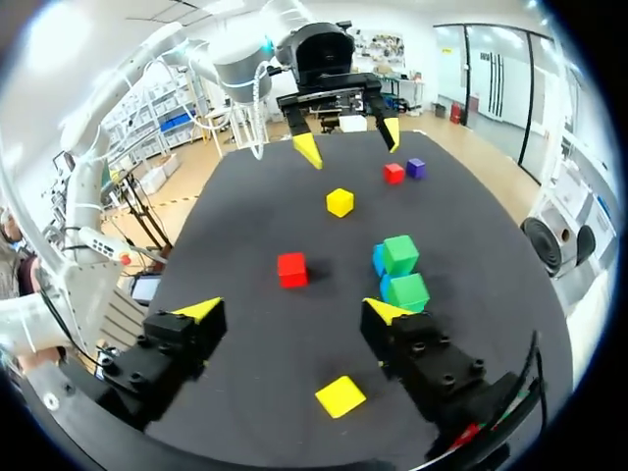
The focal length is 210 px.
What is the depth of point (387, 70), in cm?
311.6
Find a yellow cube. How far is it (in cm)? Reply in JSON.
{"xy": [340, 198], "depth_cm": 31.6}
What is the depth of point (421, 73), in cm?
305.4
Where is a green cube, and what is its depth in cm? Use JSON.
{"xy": [399, 250], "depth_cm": 19.5}
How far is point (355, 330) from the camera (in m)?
0.199
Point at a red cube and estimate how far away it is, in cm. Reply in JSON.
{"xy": [290, 264], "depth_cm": 23.9}
